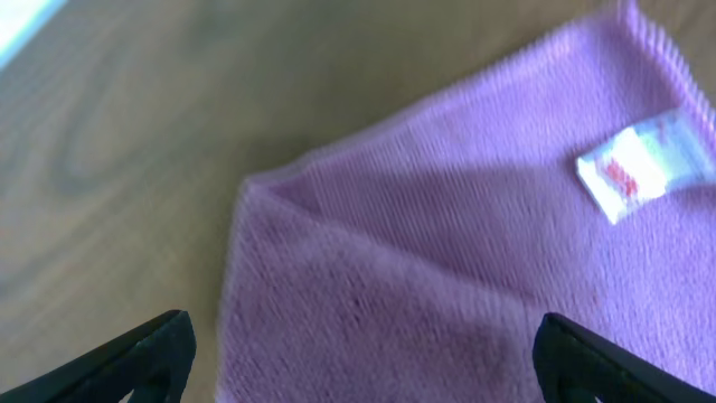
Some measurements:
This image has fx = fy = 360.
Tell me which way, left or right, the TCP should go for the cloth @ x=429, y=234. Right
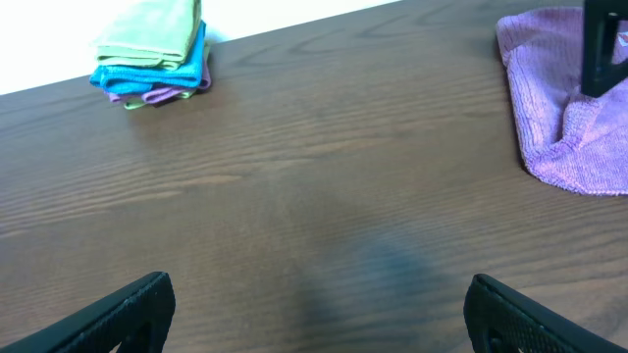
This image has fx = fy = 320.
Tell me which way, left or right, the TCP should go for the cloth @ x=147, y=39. Left
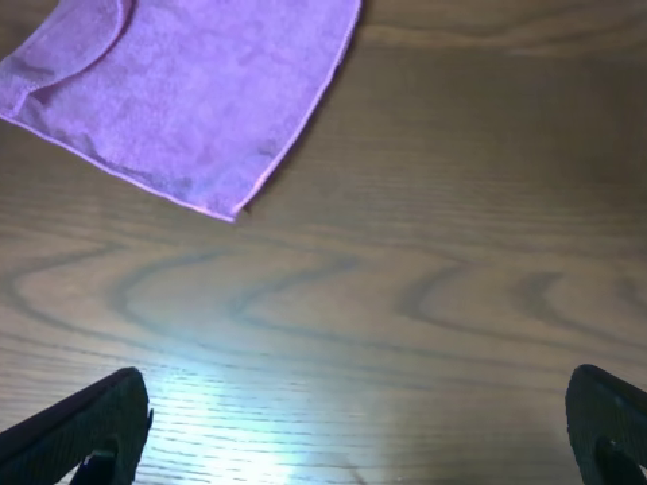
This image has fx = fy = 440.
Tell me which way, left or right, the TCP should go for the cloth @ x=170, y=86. Left
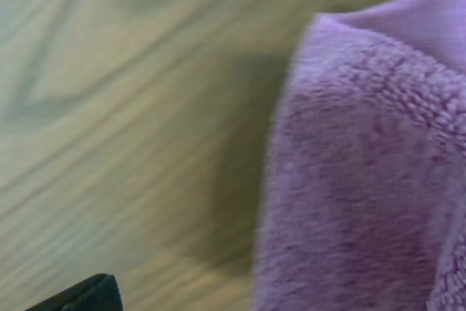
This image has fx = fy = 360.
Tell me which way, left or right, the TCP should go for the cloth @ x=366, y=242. Right
